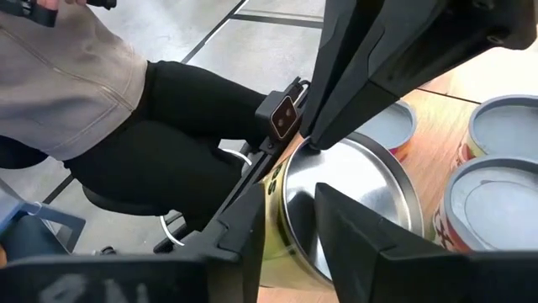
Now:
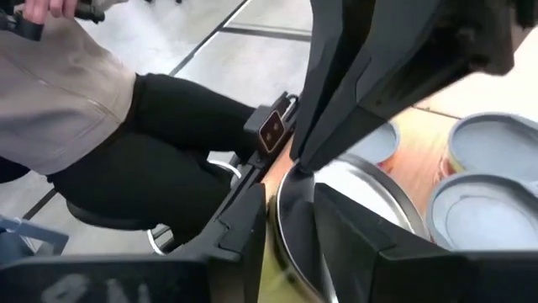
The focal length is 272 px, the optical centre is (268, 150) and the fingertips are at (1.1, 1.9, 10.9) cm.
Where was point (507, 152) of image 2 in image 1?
[533, 137]
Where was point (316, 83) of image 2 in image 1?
[327, 59]
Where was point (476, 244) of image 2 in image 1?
[497, 230]
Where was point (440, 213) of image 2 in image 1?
[459, 198]
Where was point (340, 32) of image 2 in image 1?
[354, 5]
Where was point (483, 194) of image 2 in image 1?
[506, 179]
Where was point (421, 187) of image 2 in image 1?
[437, 173]
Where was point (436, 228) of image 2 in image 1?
[454, 213]
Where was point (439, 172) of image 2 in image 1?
[457, 158]
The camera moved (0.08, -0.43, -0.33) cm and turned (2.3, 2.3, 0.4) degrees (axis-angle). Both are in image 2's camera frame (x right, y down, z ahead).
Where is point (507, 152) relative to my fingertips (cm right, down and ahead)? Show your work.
Match in image 1: (533, 137)
Lens distortion: small
Without the rotation = (533, 137) rotated by (-2.3, -2.3, -0.4) degrees = (512, 146)
Parallax in y = 146 - 152 = -6 px, too small to triangulate
Depth by eye ≈ 19.1 cm
Right of the camera ≈ 17.0 cm
Down from the camera ≈ 0.2 cm
From the fingertips = (right, down, depth) - fingertips = (17.0, 0.2, 19.1) - (1.1, 1.9, 10.9) = (15.9, -1.7, 8.2) cm
Is that point where the fingertips would close? no
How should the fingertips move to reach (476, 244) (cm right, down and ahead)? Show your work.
Match in image 1: (497, 230)
Lens distortion: small
Without the rotation = (497, 230) rotated by (-2.3, -2.3, -0.4) degrees = (482, 238)
Parallax in x = 482 - 476 = 6 px, too small to triangulate
Depth by eye ≈ 14.1 cm
Right of the camera = (x - centre x) * depth / focal length = (476 - 268) * 14.1 / 272 = 10.8 cm
Down from the camera = (y - centre y) * depth / focal length = (244 - 150) * 14.1 / 272 = 4.9 cm
From the fingertips = (right, down, depth) - fingertips = (10.8, 4.9, 14.1) - (1.1, 1.9, 10.9) = (9.7, 3.0, 3.2) cm
Is that point where the fingertips would close? no
